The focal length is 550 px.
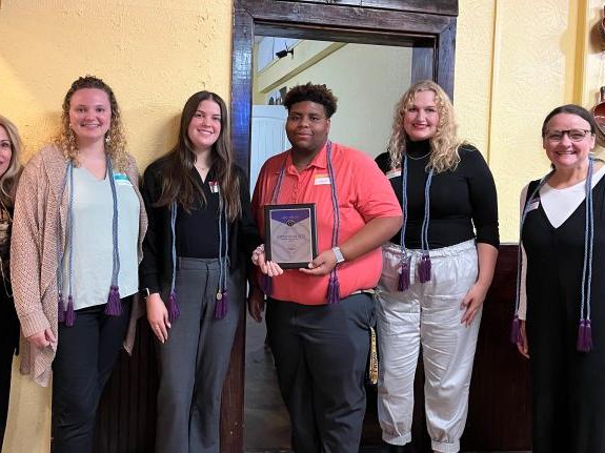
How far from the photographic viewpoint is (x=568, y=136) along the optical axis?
1865mm

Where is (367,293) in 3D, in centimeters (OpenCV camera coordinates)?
(25, 26, 209)

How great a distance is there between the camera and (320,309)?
1.98 meters

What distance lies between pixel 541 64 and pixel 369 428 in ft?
6.62

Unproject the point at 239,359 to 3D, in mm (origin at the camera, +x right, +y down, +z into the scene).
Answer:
(-284, 600, 2447)

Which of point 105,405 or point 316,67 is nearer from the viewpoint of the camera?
point 105,405

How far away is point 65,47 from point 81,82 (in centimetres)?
41

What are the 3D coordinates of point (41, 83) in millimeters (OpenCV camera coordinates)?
(-1064, -584, 2186)

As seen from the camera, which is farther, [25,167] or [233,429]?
[233,429]

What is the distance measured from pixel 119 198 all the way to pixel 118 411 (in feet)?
3.36

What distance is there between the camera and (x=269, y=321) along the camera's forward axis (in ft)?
6.92

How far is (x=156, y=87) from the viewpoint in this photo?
230 cm

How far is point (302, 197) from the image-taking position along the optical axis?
79.0 inches

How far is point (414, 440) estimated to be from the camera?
2698 mm

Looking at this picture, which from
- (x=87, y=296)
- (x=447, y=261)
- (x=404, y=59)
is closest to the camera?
(x=87, y=296)

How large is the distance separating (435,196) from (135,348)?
1411 millimetres

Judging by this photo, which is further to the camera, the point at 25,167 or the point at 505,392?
the point at 505,392

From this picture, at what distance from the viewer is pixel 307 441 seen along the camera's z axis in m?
2.10

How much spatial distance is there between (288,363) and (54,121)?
1.36 meters

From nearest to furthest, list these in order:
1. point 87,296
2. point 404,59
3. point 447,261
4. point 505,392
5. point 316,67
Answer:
point 87,296, point 447,261, point 505,392, point 404,59, point 316,67

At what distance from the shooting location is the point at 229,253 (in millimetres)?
2072

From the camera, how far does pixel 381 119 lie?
4.06 m

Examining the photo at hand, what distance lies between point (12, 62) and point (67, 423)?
1424 millimetres
